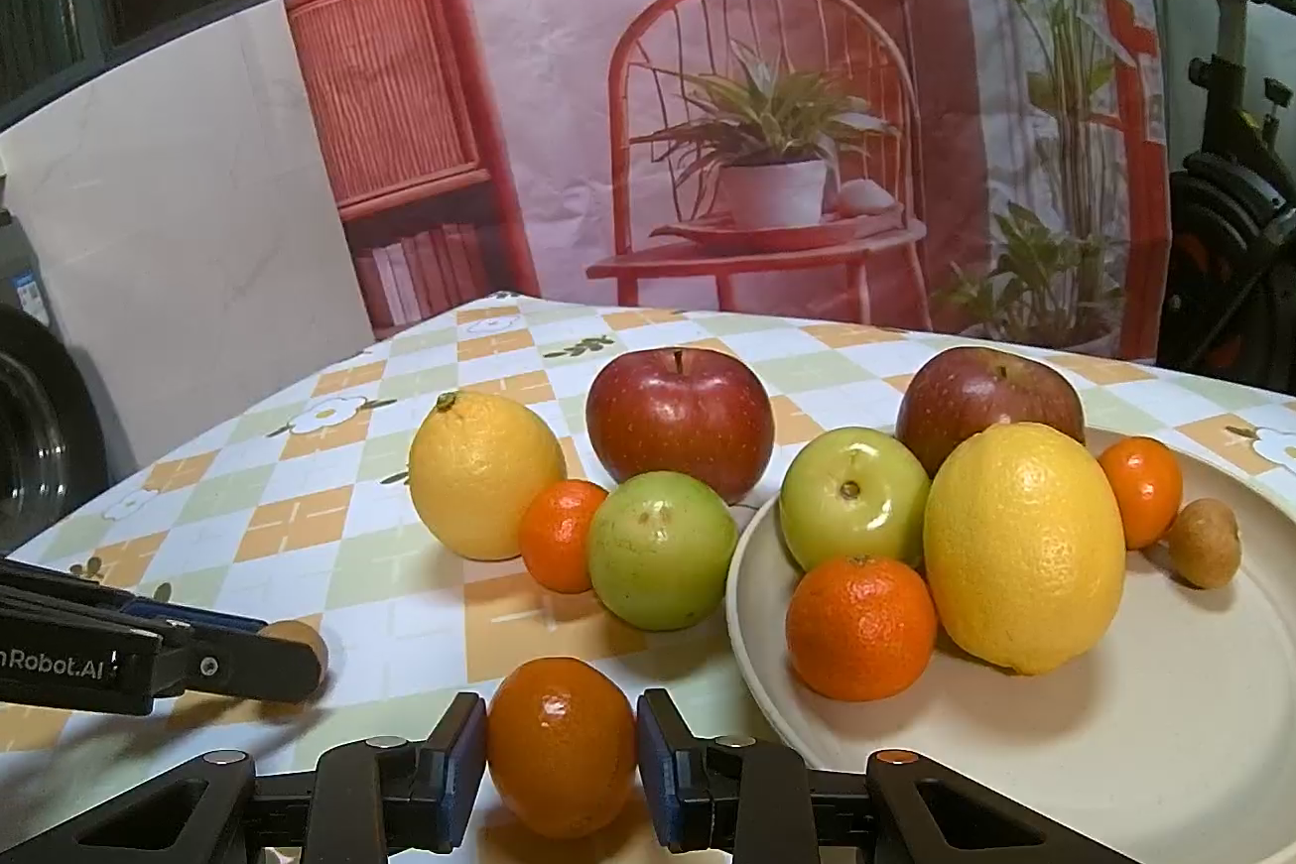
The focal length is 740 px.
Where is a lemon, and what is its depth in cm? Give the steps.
Position in the image: (483, 477)
Opposite edges: (439, 541), (521, 404)
Size in pixels = √((521 − 439)² + (541 − 404)²) = 160 px
Physical size ≈ 5.5 cm
Distance from the camera = focal length × physical size ÷ size in pixels = 740 × 5.5 ÷ 160 = 25.4 cm
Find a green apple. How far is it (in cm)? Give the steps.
Position in the image: (661, 551)
Opposite edges: (626, 623), (693, 478)
Size in pixels = √((693 − 626)² + (623 − 478)²) = 160 px
Physical size ≈ 4.5 cm
Distance from the camera = focal length × physical size ÷ size in pixels = 740 × 4.5 ÷ 160 = 20.8 cm
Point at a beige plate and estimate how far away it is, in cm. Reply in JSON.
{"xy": [1143, 735], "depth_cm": 13.8}
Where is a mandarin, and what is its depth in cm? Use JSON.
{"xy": [560, 746], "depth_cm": 13.4}
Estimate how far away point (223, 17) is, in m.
0.874
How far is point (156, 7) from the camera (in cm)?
95.1
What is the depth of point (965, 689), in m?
0.168
